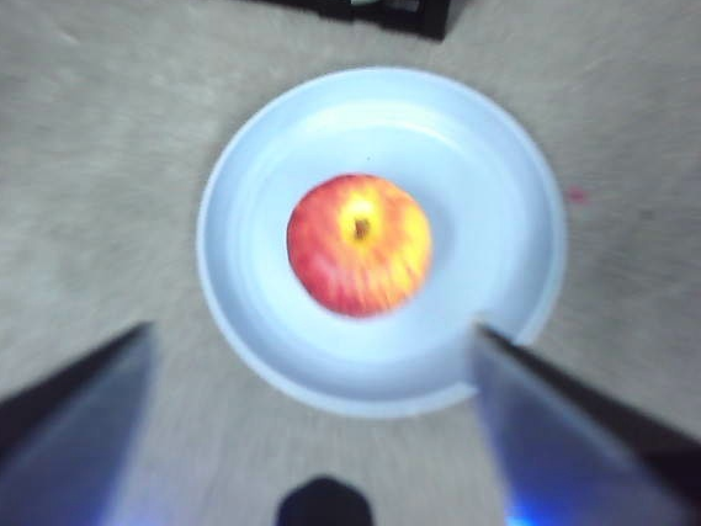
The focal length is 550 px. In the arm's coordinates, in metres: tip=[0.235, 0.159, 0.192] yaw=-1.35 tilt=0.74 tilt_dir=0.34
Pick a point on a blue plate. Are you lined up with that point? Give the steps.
Blue plate: at (412, 128)
Where the gripper would land if lowered straight down: (345, 392)
Offset right in the image ≈ 0.042 m
Offset up in the image ≈ 0.158 m
Image right, in the arm's axes = (cos(yaw), sin(yaw)) = (cos(-1.35), sin(-1.35)) = (0.219, -0.976)
Image up, in the arm's axes = (-sin(yaw), cos(yaw)) = (0.976, 0.219)
Move = offset right × image right + offset up × image up = 0.042 × (0.219, -0.976) + 0.158 × (0.976, 0.219) = (0.163, -0.006) m
Target = tip + move = (0.235, 0.159) + (0.163, -0.006) = (0.398, 0.153) m
Distance to move = √(0.163² + (-0.006)²) = 0.163 m
Lined up (within 0.02 m)? 0.163 ≥ 0.02, so no
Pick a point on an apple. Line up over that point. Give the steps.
Apple: at (360, 243)
Where the gripper would land if lowered straight down: (345, 392)
Offset right in the image ≈ 0.009 m
Offset up in the image ≈ 0.063 m
Image right, in the arm's axes = (cos(yaw), sin(yaw)) = (cos(-1.35), sin(-1.35)) = (0.219, -0.976)
Image up, in the arm's axes = (-sin(yaw), cos(yaw)) = (0.976, 0.219)
Move = offset right × image right + offset up × image up = 0.009 × (0.219, -0.976) + 0.063 × (0.976, 0.219) = (0.063, 0.005) m
Target = tip + move = (0.235, 0.159) + (0.063, 0.005) = (0.298, 0.164) m
Distance to move = √(0.063² + 0.005²) = 0.063 m
Lined up before the move (within 0.02 m)? 0.063 ≥ 0.02, so no
